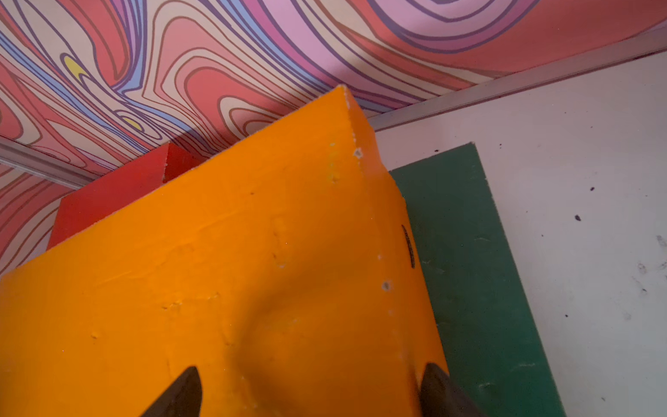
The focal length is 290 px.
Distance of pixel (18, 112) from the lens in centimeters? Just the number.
43.5

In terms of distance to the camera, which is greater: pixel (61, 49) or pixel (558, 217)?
pixel (61, 49)

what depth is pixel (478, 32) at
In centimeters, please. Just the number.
30.4

